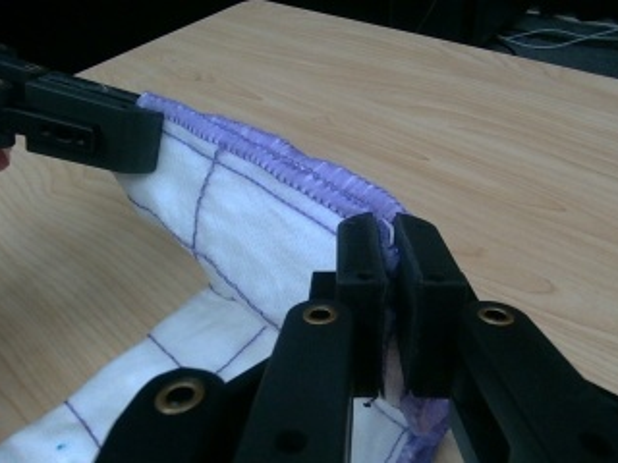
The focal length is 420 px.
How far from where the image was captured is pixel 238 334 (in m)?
0.223

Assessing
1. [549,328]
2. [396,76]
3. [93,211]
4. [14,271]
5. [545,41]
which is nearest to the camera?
[549,328]

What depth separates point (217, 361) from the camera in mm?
213

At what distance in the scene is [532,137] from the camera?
0.306m

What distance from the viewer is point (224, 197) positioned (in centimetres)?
12.1

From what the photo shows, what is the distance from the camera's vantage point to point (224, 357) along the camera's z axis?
0.214 meters

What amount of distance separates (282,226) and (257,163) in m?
0.020

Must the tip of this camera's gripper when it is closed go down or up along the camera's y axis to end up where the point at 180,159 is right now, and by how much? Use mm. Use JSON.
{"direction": "up", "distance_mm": 29}

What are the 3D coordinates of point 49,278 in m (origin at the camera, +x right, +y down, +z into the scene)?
(-0.162, 0.030, 0.274)

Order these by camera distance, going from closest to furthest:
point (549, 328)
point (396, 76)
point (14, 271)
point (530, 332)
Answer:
1. point (530, 332)
2. point (549, 328)
3. point (14, 271)
4. point (396, 76)

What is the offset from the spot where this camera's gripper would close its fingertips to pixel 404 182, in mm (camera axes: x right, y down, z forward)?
(50, -41, 179)

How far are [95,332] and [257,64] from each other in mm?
325

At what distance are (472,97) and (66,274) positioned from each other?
338 mm

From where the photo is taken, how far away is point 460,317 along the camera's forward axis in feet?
0.230

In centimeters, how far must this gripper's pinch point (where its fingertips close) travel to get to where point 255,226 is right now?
3.2

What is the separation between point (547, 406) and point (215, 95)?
0.416 metres

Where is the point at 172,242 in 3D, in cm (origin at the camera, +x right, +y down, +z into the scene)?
(-8.8, 0.7, 28.1)

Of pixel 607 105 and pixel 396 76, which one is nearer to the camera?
pixel 607 105

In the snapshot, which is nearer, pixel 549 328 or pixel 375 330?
pixel 375 330

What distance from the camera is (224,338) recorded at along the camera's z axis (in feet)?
0.730

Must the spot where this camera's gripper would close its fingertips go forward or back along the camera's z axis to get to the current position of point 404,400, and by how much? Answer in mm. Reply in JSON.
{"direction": "back", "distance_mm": 29}

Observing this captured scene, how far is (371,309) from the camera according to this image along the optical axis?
73mm

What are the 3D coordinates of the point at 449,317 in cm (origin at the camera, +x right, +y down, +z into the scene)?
(2.5, 1.5, 7.2)

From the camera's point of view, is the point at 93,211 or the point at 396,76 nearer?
the point at 93,211

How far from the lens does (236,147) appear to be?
11.9 cm

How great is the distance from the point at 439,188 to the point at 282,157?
0.196m

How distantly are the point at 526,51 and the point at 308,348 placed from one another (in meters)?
2.002
